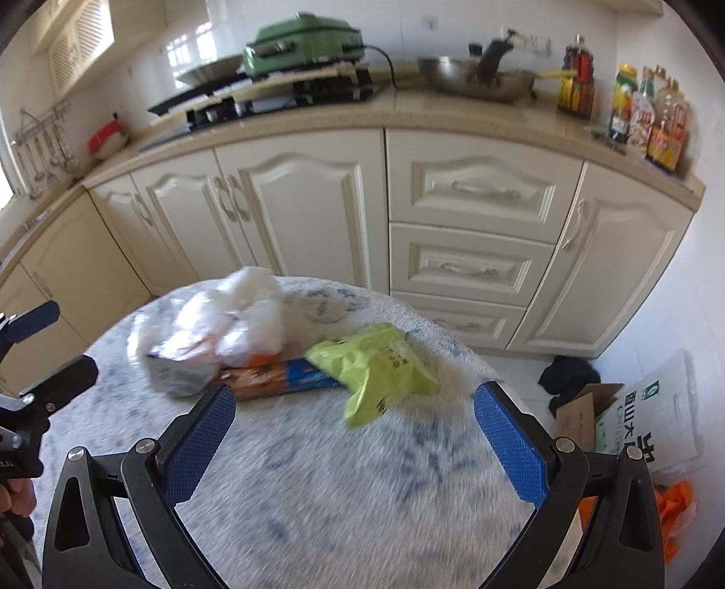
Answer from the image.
please estimate depth for the yellow-green bag seen at column 377, row 365
(in m) Round it. -> 0.17 metres
Quick one: the point at column 238, row 493 or the point at column 398, row 59, which is farther out from the camera? -> the point at column 398, row 59
Is the cardboard box seen at column 588, row 414 nearer the camera than the blue-patterned cloth seen at column 340, row 498 is? -> no
How far is the point at column 252, row 85 from me, looking through this camera? (in m) Round it. -> 0.51 metres
depth from camera for the point at column 462, row 288
(in m) Round it. -> 0.72 metres
Depth of the point at column 263, row 118 from the viewer? (in m) Round it. -> 0.50 metres
How much farther away does the point at column 520, row 82 sit than the point at column 152, row 390? (in m) Round it. -> 0.25 metres
